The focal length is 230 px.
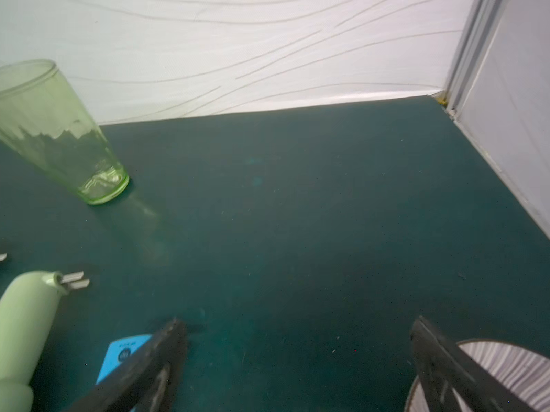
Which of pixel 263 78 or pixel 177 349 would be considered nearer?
pixel 177 349

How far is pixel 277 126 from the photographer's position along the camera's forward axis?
40.8 centimetres

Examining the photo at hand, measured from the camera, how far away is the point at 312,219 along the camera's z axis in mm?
270

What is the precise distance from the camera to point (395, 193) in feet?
0.909

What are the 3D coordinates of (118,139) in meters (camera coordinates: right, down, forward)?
(-0.282, -0.113, 0.440)

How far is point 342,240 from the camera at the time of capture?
247mm

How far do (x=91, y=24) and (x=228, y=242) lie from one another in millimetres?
405

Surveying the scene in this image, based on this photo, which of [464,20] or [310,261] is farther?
[464,20]

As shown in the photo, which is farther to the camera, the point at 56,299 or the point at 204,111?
the point at 204,111

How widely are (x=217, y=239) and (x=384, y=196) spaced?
0.205 meters

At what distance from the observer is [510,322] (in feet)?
0.580

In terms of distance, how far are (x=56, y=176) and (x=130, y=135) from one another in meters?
0.177

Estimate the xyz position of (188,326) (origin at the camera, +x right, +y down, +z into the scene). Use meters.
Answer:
(-0.075, 0.099, 0.211)

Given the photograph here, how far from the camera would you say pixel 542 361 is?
11.6 cm

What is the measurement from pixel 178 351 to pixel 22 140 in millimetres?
297

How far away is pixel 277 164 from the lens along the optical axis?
1.116ft

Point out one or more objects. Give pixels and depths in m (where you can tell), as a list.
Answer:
- prongs [74, 278]: 0.260 m
- blue flashlight [121, 353]

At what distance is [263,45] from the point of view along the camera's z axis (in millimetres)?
383
